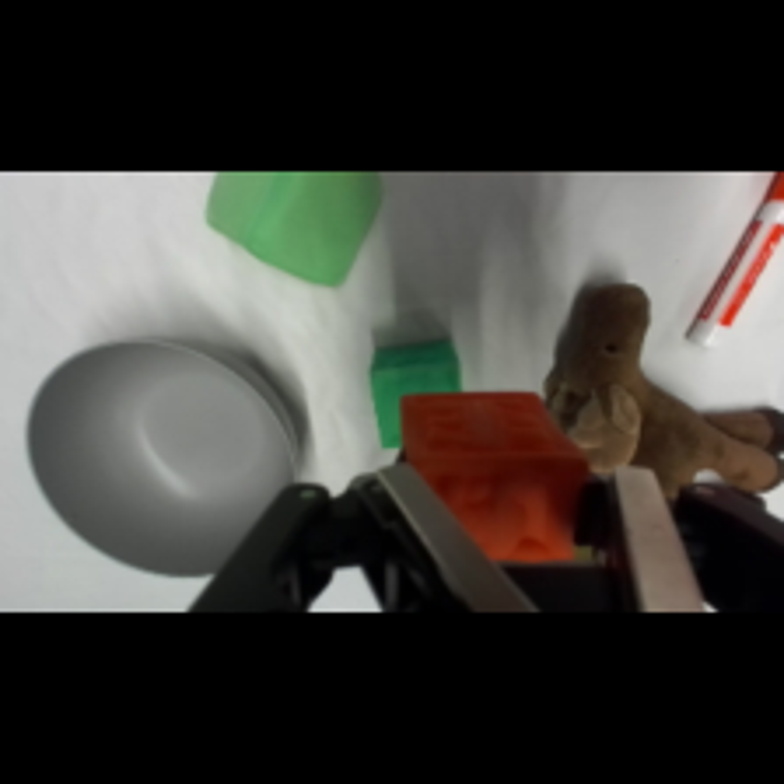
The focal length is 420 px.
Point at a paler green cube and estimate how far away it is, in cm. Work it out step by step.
Location: (313, 225)
Edge pixels: (215, 229), (369, 229)
Size in the image = 369 − 215 = 154 px
Physical size ≈ 9.5 cm
Depth = focal length × physical size ÷ size in the image = 420 × 9.5 ÷ 154 = 25.9 cm
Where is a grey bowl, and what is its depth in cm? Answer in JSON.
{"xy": [162, 460], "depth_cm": 34.4}
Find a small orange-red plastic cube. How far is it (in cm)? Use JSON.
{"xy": [502, 467], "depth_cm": 12.0}
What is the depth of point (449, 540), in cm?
8.3
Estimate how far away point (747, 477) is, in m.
0.289
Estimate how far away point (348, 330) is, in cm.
30.7
